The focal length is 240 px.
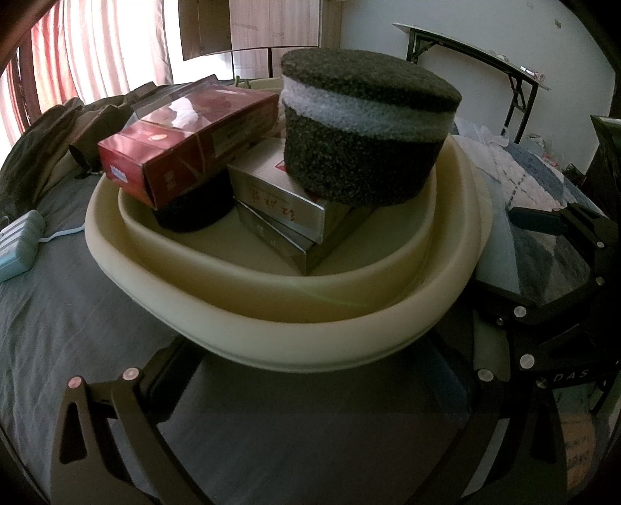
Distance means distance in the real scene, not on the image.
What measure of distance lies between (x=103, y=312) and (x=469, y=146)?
36.7cm

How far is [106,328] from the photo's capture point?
0.339 ft

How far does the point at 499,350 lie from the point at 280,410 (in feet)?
0.386

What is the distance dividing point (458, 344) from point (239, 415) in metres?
0.114

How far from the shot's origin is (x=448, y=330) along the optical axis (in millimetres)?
107

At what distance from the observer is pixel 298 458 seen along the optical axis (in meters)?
0.075

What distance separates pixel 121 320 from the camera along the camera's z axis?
0.107 m

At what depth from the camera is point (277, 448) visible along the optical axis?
78 millimetres

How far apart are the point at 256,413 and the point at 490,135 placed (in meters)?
0.400

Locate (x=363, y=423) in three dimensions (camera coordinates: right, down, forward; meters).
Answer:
(0.025, 0.072, 0.084)

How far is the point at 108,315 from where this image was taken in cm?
10.8

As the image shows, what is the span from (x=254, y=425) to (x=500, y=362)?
0.419 ft

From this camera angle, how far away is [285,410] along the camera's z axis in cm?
8.9

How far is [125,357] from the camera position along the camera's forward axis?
0.095m

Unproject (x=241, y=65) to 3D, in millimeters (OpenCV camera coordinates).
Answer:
(-493, -1462, 1343)

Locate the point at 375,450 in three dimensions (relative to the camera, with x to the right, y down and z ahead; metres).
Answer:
(0.030, 0.083, 0.076)

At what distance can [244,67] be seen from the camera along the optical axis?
1.347 m
